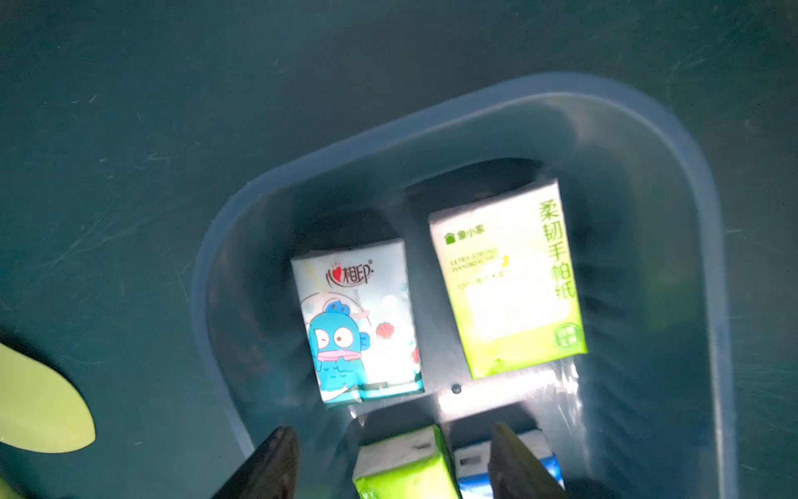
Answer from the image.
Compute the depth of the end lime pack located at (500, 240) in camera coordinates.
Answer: The depth is 12.1 centimetres.
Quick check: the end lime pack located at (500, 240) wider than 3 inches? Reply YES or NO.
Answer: NO
